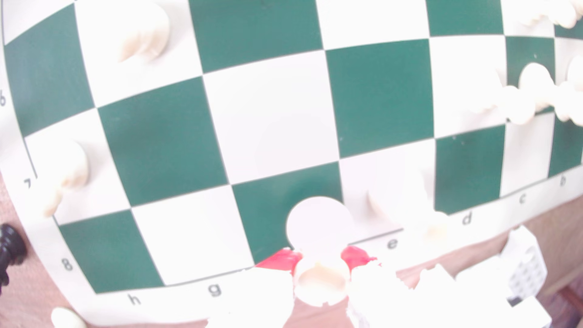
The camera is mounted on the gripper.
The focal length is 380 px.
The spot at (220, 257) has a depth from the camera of 5 inches.
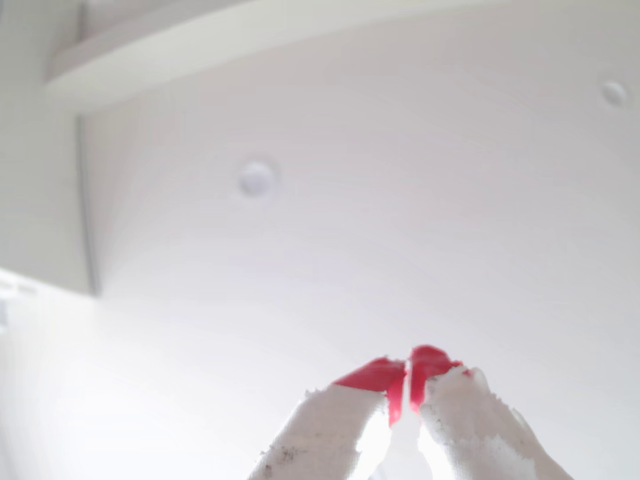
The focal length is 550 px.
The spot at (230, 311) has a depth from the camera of 19 inches.
